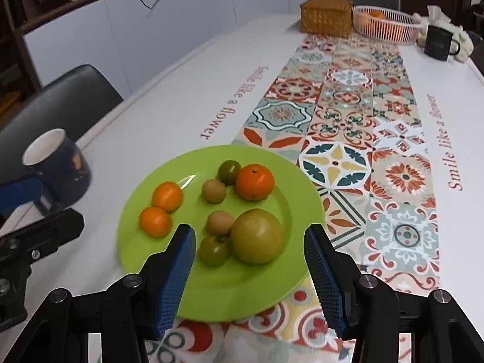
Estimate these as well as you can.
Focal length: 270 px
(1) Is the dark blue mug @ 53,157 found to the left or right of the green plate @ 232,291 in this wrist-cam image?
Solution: Left.
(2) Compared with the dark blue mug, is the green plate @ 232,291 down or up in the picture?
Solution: Down.
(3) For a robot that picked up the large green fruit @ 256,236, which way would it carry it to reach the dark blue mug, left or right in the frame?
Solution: Left.
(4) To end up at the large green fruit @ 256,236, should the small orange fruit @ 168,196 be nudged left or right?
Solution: Right.
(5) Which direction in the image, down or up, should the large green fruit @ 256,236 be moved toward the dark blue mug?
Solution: Up.
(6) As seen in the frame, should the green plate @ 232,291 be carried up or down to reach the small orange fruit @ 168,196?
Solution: Up.
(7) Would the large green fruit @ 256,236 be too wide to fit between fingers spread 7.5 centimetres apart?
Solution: No.
